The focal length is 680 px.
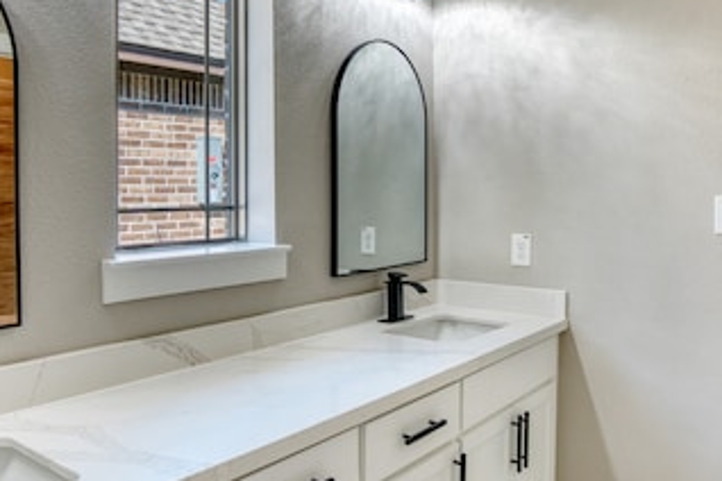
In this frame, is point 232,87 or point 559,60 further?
point 559,60

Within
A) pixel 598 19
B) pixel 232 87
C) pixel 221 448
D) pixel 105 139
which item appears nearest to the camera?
pixel 221 448

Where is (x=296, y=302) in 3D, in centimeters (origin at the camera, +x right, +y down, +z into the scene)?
(-22, 20, 220)

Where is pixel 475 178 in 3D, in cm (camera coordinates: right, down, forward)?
(45, -25, 277)

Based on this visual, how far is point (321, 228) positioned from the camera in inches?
89.7

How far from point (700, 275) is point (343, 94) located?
132 centimetres

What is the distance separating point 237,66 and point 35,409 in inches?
46.1

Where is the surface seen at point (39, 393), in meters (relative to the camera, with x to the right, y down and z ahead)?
(-0.71, 0.34, 1.48)

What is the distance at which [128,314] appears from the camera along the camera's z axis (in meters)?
1.68

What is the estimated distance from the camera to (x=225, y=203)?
2093 mm

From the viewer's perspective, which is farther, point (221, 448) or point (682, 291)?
point (682, 291)

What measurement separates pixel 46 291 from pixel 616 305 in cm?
190

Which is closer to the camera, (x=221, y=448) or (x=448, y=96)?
(x=221, y=448)

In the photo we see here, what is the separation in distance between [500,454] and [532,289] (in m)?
0.70

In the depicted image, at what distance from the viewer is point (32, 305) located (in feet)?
4.84

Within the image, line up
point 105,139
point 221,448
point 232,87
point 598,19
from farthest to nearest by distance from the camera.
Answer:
point 598,19 → point 232,87 → point 105,139 → point 221,448

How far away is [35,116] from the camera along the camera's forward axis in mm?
1453

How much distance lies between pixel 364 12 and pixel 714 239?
54.8 inches

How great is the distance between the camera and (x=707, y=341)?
2364 mm

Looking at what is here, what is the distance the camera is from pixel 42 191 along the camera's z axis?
1477mm

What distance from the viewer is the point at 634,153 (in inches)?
96.1

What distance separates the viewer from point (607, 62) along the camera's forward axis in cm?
247

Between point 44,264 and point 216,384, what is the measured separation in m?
0.51
